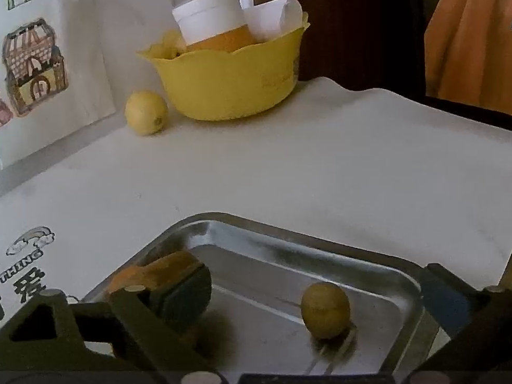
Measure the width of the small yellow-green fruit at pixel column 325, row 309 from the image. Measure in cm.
About 2.5 cm.
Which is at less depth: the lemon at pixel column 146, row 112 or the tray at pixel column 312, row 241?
The tray.
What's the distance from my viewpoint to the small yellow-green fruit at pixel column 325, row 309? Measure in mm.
About 186 mm.
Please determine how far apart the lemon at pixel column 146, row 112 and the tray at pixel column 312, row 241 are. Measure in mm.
About 304 mm.
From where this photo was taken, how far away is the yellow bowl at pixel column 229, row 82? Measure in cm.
About 40.6 cm.
